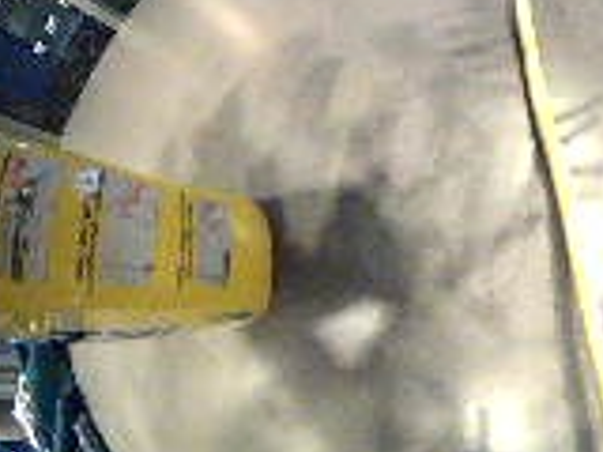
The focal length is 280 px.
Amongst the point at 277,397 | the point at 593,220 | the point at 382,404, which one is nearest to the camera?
the point at 593,220

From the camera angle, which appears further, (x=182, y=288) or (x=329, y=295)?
(x=329, y=295)

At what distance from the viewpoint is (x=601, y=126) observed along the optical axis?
0.055m

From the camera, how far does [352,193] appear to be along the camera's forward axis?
107 mm

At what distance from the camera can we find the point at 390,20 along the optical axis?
112mm

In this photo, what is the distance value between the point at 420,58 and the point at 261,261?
0.339ft

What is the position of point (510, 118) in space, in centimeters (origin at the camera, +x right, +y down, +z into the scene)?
(6.8, -3.9, 7.5)

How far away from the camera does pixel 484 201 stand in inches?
3.02

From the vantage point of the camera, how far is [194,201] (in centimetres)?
9.3

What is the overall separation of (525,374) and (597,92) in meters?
0.103

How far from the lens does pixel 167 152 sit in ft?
0.663

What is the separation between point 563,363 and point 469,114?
9.1 cm

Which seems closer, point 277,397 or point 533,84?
point 533,84

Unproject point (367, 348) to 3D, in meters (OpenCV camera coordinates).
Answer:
(0.021, 0.043, 0.093)

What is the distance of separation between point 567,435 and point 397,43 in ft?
0.546

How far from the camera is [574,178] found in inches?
2.34

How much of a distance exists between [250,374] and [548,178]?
0.145 m

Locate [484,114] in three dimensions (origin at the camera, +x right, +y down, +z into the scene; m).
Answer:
(0.060, -0.041, 0.081)

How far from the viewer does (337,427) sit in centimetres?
9.6

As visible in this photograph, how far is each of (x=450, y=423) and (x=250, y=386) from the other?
3.51 inches

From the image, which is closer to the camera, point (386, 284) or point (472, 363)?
point (472, 363)

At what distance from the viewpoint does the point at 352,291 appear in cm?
10.0

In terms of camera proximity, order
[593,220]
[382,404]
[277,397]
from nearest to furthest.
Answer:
[593,220], [382,404], [277,397]
